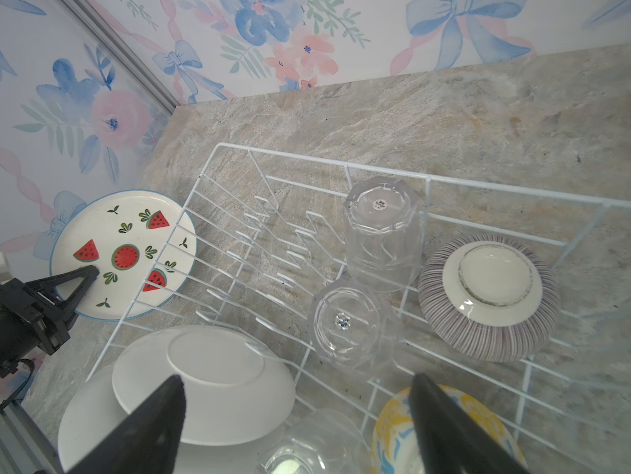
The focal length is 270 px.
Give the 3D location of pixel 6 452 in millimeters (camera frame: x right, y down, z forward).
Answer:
(-558, 366, 445)

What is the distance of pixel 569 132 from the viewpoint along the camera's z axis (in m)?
0.334

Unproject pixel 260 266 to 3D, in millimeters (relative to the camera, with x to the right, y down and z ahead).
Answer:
(-88, 43, 413)

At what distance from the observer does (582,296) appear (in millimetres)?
272

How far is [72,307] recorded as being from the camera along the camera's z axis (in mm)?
343

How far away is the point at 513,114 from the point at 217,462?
1.584 feet

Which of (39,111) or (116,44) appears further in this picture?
(116,44)

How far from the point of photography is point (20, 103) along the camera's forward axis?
0.472 m

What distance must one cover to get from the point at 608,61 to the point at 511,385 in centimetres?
37.6

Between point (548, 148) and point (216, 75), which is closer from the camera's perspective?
point (548, 148)

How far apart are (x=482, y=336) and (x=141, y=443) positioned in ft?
0.774

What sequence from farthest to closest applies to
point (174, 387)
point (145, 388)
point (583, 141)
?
point (583, 141) > point (145, 388) > point (174, 387)

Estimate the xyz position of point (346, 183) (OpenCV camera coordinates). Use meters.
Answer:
(0.045, -0.075, 0.415)

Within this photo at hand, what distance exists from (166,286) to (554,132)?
55.7cm

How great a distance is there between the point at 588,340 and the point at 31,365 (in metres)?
0.904

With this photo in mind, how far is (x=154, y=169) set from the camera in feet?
2.052

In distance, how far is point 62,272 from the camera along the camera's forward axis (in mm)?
395

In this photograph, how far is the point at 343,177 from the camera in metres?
0.423

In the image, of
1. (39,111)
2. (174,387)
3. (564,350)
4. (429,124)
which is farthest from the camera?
(39,111)

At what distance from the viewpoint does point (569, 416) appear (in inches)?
9.48

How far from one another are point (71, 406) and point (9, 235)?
489mm

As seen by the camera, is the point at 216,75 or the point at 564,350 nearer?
the point at 564,350

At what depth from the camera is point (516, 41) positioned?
395 mm
